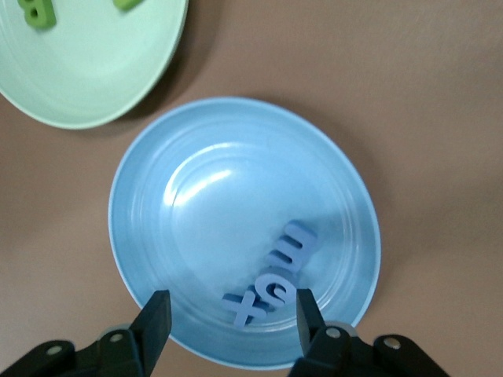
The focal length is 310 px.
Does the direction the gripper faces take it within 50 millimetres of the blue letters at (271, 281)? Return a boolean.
True
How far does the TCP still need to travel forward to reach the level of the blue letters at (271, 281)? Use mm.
Around 56 millimetres
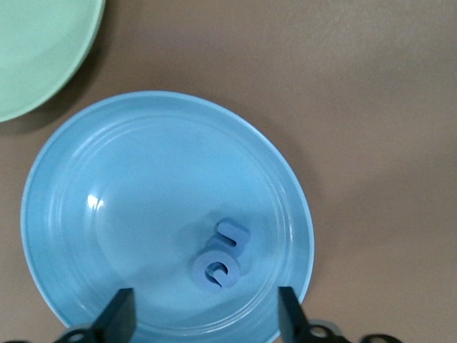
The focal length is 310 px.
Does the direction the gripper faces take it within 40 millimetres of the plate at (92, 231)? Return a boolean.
False
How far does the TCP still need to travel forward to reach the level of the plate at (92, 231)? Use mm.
Around 68 millimetres
